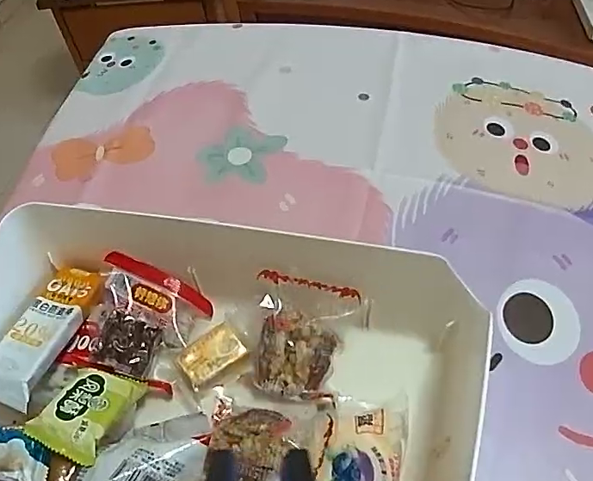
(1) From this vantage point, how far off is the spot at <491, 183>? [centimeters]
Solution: I'd estimate 41.7cm.
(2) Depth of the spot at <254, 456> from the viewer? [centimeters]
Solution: That's 27.1cm.
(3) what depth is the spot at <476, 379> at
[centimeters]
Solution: 24.6cm or so.
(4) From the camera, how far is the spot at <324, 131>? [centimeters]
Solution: Close to 46.2cm.
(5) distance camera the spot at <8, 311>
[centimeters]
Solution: It's roughly 32.6cm from the lens.
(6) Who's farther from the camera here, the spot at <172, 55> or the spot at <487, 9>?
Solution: The spot at <487, 9>.
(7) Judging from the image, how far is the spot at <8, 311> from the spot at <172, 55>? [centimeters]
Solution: Estimated: 35.1cm.
